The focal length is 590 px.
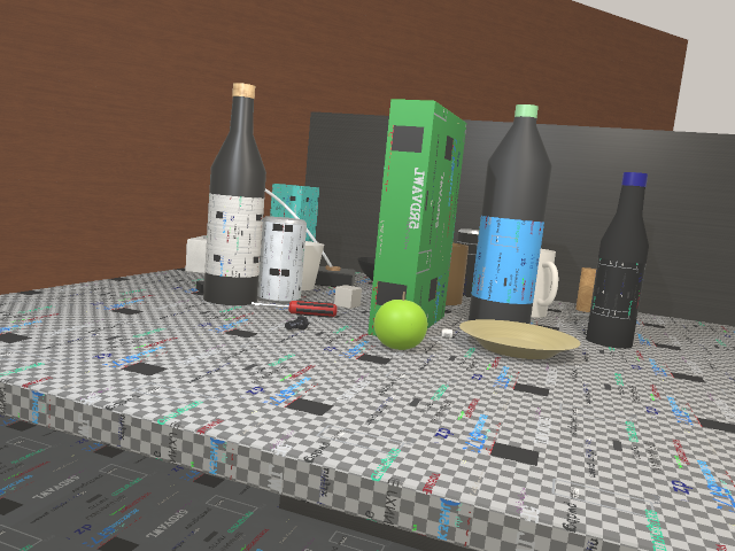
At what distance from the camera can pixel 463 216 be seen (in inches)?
56.54

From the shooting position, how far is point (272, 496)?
5.765ft

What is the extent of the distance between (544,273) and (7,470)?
1680 millimetres

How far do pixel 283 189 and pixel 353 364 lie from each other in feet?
1.991

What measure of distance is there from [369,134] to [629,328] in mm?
891

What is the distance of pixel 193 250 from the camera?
105.2 centimetres

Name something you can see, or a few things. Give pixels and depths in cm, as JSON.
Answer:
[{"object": "plate", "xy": [519, 338], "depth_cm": 77.1}, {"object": "cube", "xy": [348, 296], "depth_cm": 87.7}, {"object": "box", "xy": [418, 207], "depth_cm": 69.2}, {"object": "bottle", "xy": [511, 223], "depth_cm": 80.5}]

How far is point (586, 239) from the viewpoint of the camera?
1.349 metres

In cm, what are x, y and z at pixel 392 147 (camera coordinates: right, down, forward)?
(2.9, -15.0, 69.5)

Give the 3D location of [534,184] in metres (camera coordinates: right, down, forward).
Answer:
(0.225, -0.123, 0.799)

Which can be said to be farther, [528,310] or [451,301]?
[451,301]

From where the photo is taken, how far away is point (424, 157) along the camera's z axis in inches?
26.90

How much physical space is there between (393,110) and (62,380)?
1.458ft

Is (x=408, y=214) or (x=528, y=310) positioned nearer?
(x=408, y=214)

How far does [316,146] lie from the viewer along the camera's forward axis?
1.544 metres

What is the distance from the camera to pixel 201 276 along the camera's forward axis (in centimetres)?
103.4

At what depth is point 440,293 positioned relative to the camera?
0.835m

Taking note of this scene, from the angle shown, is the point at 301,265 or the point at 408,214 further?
the point at 301,265
